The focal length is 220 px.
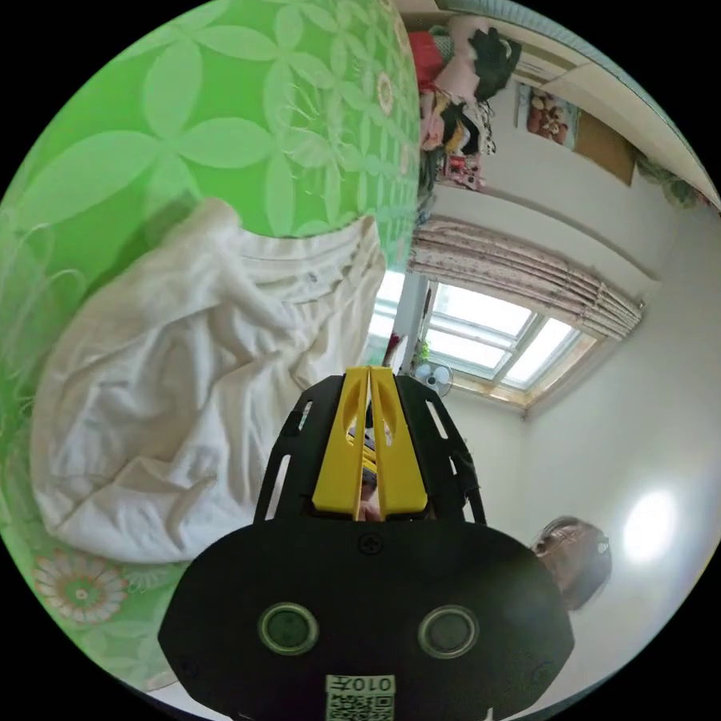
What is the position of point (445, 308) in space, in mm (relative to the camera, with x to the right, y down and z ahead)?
(1050, -652, 2635)

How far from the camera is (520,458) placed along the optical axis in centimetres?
256.1

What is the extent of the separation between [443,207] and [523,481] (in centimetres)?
338.7

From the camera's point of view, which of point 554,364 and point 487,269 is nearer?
point 487,269

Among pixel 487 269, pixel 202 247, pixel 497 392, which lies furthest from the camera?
pixel 497 392

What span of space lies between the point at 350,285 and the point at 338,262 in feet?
0.12

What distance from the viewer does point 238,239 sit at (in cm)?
10.6

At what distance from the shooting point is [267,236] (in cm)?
12.7

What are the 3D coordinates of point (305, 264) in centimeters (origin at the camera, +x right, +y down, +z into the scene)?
(-4.5, -8.1, 17.6)

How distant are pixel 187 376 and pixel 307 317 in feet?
0.41

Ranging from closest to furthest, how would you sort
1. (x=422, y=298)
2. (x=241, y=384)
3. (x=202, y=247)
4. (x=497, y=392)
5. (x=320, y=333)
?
(x=202, y=247) < (x=241, y=384) < (x=320, y=333) < (x=422, y=298) < (x=497, y=392)

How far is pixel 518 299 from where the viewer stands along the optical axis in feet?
5.32

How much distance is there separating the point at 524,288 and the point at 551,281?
244 millimetres

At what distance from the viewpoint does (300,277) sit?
0.570 feet

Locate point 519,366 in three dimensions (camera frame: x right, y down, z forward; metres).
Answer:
(2.225, 0.054, 2.689)

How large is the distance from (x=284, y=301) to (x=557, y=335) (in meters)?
3.08

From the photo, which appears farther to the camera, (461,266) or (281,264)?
(461,266)

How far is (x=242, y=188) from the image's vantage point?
9.2cm

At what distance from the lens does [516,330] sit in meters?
2.39

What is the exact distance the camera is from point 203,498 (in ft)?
0.36

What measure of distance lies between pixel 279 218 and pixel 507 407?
3825 mm

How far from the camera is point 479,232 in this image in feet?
4.63

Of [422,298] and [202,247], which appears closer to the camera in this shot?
[202,247]
